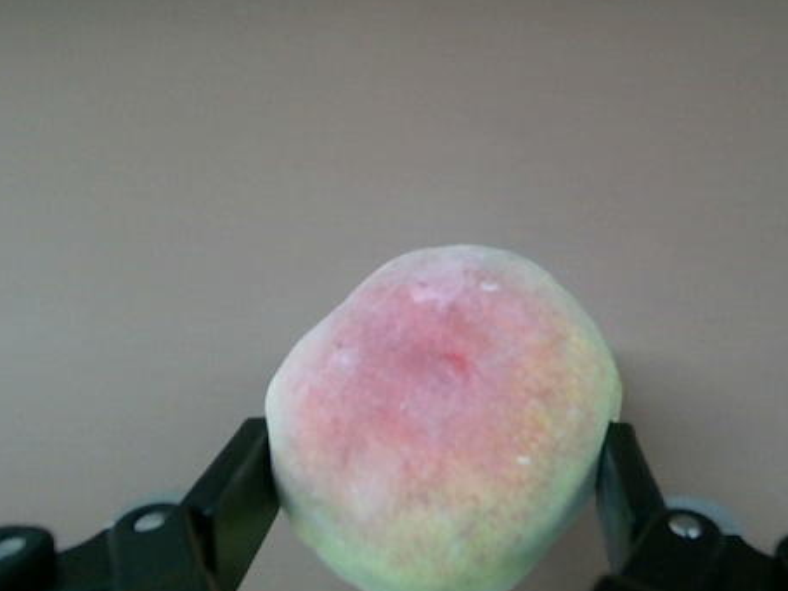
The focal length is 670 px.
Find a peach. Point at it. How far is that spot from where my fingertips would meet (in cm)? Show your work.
Where the fingertips would meet: pixel (443, 448), depth ≈ 16.4 cm
Peach: pixel (442, 409), depth ≈ 12.1 cm
Forward = object depth − fingertip depth = 12.1 − 16.4 = -4.3 cm
Right of the fingertips ≈ 0.3 cm
Down from the fingertips ≈ -2.3 cm
Total distance = √(forward² + right² + down²) = √((-4.3)² + 0.3² + (-2.3)²) = 4.9 cm
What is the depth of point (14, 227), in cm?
31.0
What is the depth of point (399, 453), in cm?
11.8
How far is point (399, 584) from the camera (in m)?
0.12
